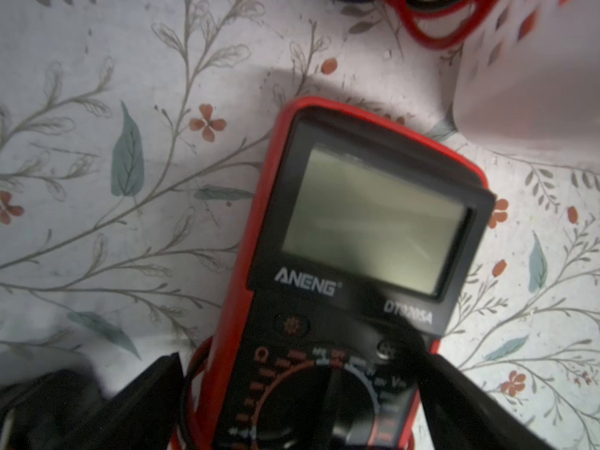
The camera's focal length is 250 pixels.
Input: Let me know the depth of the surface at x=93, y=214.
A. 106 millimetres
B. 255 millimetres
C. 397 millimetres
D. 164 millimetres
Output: A
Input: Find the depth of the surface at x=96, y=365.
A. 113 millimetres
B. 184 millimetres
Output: A
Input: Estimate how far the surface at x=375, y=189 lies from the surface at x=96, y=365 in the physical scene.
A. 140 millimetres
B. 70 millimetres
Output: A
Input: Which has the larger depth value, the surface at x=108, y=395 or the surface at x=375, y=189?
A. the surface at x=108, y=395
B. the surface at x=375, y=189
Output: A
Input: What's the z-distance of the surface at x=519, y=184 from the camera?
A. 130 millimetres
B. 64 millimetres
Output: A
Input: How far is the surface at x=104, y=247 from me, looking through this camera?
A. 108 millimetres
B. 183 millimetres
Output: A
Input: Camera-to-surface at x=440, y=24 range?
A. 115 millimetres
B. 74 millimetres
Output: A
